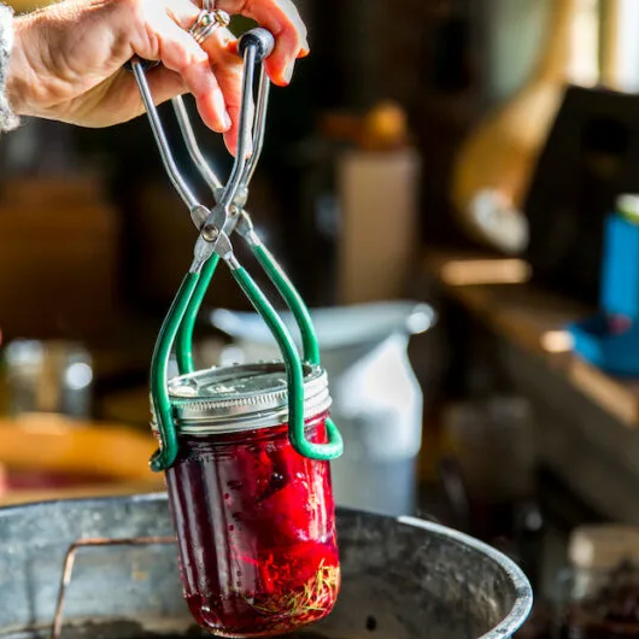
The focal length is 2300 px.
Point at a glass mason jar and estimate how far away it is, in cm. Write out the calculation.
Pixel: (251, 502)
Opposite edges: (236, 365), (265, 634)
Span in the image = √((265 - 236)² + (634 - 365)²) = 271 px
True span ≈ 13.9 cm
Depth = focal length · true span / span in the image = 2300 · 13.9 / 271 = 118.0 cm
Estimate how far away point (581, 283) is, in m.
2.164
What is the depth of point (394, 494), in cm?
201.4
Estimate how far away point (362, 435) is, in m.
1.985
